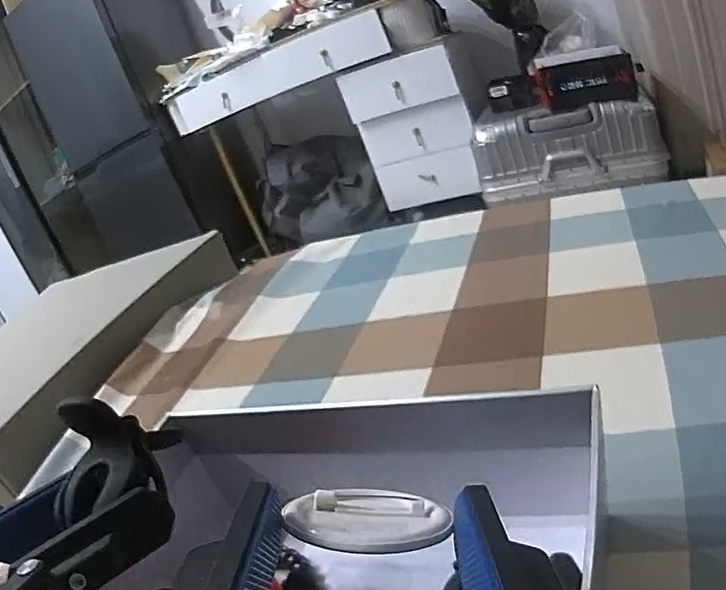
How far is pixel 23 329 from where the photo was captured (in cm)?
61.9

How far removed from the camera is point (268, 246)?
6.782 feet

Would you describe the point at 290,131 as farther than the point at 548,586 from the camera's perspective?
Yes

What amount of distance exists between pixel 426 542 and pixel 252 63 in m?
1.708

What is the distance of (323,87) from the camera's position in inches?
79.75

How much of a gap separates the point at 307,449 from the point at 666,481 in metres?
0.145

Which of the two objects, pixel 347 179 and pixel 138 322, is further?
pixel 347 179

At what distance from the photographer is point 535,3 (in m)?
1.516

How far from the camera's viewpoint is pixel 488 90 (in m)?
1.350

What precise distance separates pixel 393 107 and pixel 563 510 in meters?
1.505

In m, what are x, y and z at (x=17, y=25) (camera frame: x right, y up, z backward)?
(-1.348, 1.108, -1.657)

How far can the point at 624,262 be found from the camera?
337 mm

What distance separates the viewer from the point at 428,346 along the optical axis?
330 millimetres

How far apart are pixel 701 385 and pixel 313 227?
175.2 centimetres

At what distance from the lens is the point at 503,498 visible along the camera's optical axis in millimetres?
189

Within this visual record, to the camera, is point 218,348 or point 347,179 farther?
point 347,179

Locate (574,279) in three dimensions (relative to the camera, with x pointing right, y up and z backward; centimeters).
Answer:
(13.8, 1.2, -34.0)

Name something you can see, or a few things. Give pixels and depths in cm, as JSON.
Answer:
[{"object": "white oval dish", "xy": [368, 521], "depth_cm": 12.0}]
